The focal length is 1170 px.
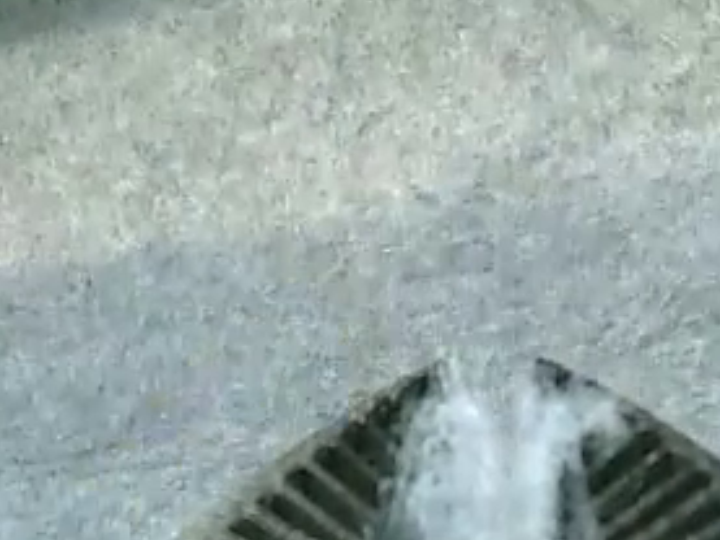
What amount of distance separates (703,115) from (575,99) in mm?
36

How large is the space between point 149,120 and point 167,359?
0.232ft

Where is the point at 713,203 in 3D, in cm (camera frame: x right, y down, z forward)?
(9.6, -1.8, 31.0)

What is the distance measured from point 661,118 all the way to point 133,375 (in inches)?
6.56

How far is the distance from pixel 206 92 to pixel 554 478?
0.25 meters

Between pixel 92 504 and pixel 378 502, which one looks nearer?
pixel 378 502

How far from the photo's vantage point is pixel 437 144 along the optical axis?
33.2cm

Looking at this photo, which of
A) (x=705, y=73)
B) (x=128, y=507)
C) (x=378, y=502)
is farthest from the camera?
(x=128, y=507)

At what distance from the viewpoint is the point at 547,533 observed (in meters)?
0.12

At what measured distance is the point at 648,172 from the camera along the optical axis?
31.6 centimetres

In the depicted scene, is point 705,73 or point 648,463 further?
point 705,73

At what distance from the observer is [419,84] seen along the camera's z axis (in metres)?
0.34

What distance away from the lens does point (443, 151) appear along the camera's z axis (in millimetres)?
331

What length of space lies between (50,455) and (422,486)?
252 millimetres

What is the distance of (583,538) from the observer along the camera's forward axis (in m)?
0.11

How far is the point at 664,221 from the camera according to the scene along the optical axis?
1.027 feet

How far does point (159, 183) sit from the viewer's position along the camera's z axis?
35.3 cm

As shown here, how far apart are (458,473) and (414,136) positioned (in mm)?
218

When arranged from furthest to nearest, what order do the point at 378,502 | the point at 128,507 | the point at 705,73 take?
the point at 128,507 > the point at 705,73 > the point at 378,502

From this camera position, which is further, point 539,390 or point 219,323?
point 219,323

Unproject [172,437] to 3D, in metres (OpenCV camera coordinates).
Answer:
(-0.052, 0.047, 0.343)

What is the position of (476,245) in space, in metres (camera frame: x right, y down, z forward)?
(0.033, -0.007, 0.326)

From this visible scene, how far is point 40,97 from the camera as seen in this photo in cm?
36.6
